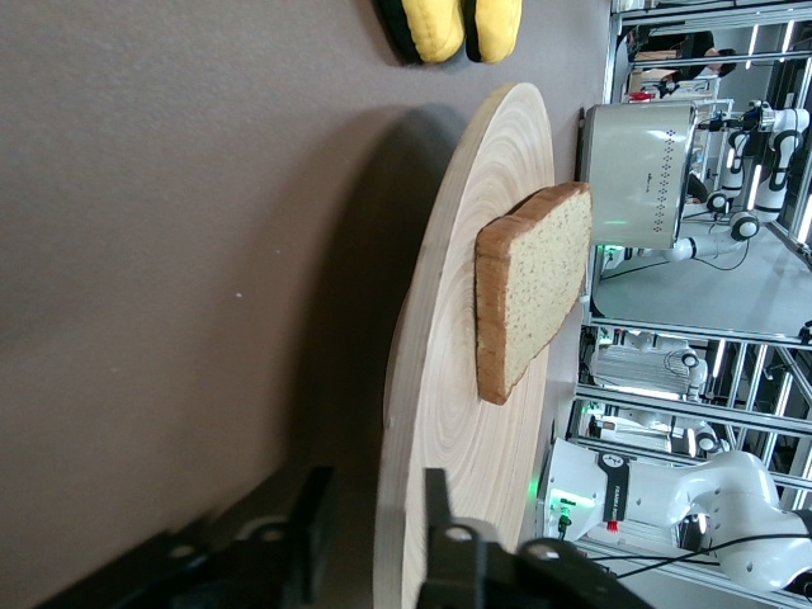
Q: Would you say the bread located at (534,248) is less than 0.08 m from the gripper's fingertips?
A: no
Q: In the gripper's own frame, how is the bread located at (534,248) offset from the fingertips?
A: right: 0.080 m / up: 0.087 m / forward: 0.118 m
